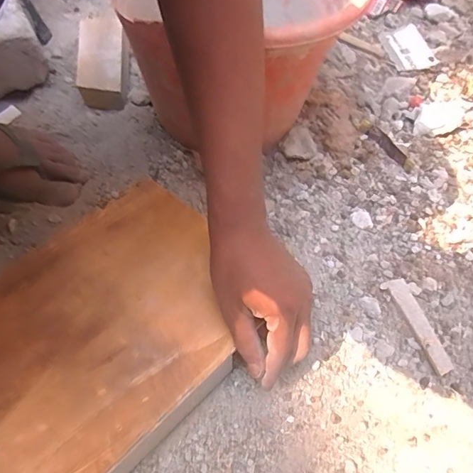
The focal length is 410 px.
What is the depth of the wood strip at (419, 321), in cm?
43.2
